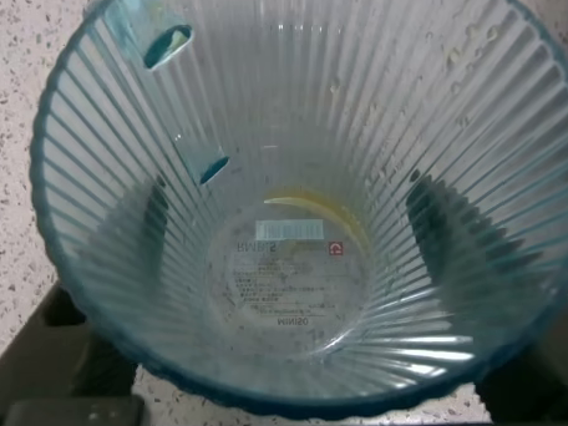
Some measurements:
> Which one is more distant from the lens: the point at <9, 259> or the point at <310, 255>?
the point at <9, 259>
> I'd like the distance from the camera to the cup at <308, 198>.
0.157 m
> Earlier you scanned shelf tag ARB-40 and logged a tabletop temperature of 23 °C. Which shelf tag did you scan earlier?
ARB-40
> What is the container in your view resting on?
A speckled, light-coloured surface
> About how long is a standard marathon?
A standard marathon is about 42.2 kilometres long.
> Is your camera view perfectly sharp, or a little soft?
A little soft
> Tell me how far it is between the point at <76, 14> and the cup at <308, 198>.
0.158 m
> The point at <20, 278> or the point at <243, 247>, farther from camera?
the point at <20, 278>
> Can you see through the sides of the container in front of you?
Yes, they're see-through
